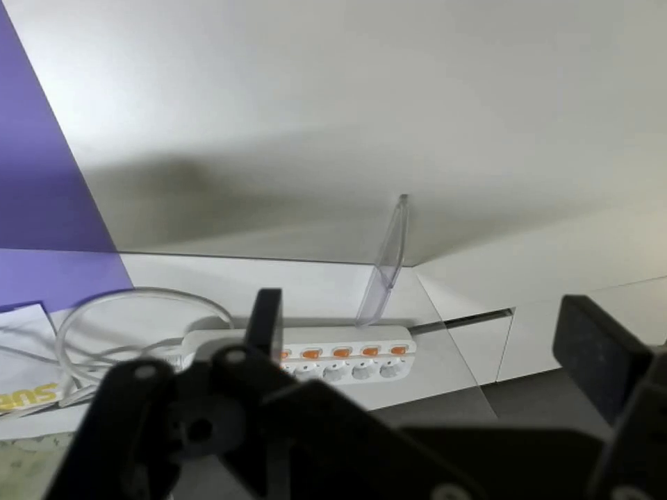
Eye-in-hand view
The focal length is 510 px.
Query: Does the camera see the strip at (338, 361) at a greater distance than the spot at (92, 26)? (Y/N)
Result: Y
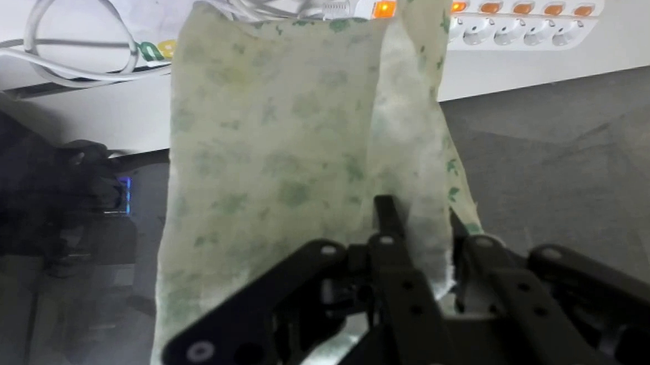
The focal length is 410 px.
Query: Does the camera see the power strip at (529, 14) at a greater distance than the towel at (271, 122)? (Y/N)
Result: Y
